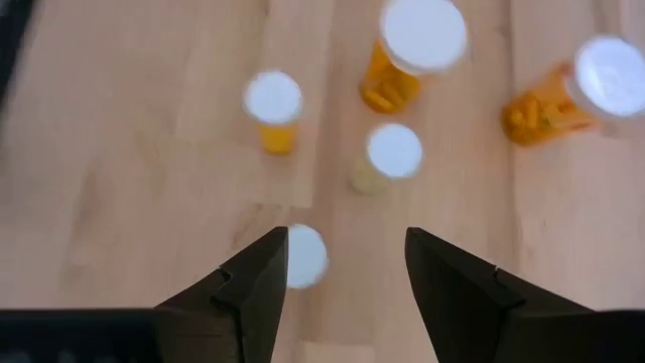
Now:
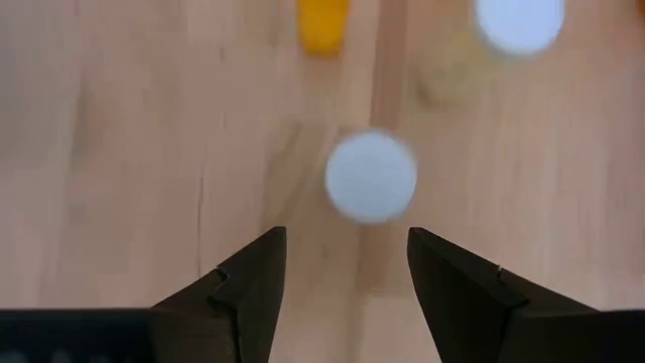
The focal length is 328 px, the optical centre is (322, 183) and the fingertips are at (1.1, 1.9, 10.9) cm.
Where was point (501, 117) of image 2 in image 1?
[408, 203]
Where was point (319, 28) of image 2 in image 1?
[275, 139]
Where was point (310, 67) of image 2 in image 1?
[269, 162]
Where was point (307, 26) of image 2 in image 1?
[266, 138]
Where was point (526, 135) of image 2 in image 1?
[426, 217]
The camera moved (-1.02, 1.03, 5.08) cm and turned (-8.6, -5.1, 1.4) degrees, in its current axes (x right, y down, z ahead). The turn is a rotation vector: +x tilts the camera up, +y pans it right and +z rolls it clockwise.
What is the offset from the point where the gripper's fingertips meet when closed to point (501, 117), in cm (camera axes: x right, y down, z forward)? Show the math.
Same point in image 1: (408, 203)
Lens distortion: small
Without the rotation = (408, 203) rotated by (8.6, 5.1, -1.4) degrees = (440, 151)
Parallax in x = 440 - 501 = -61 px
Pixels from centre = 440 - 322 = 118 px
Depth = (focal length × move right - pixels from centre × move ahead) / parallax = (328 × (-1.02) - 118 × 5.08) / (-61) = (-334.56 - 599.44) / (-61) = -934 / (-61) = 15.3 cm
Right of the camera = (x - centre x) × depth / focal length = (501 - 322) × 15.3 / 328 = 8.3 cm
Down from the camera = (y - centre y) × depth / focal length = (117 - 183) × 15.3 / 328 = -3.1 cm
Offset = (right, down, depth) - fingertips = (8.3, -3.1, 15.3) - (1.1, 1.9, 10.9) = (7.2, -5.0, 4.4) cm
Is that point where the fingertips would close? no
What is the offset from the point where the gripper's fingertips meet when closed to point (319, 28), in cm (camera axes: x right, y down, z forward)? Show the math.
Same point in image 1: (275, 139)
Lens distortion: small
Without the rotation = (275, 139) rotated by (8.6, 5.1, -1.4) degrees = (302, 89)
Parallax in y = 89 - 28 = 61 px
Pixels from centre = 89 - 183 = -94 px
Depth = (focal length × move down - pixels from centre × move ahead) / parallax = (328 × 1.03 - (-94) × 5.08) / 61 = (337.84 - (-477.52)) / 61 = 815.36 / 61 = 13.4 cm
Right of the camera = (x - centre x) × depth / focal length = (319 - 322) × 13.4 / 328 = -0.1 cm
Down from the camera = (y - centre y) × depth / focal length = (28 - 183) × 13.4 / 328 = -6.3 cm
Offset = (right, down, depth) - fingertips = (-0.1, -6.3, 13.4) - (1.1, 1.9, 10.9) = (-1.2, -8.2, 2.5) cm
Is that point where the fingertips would close? no
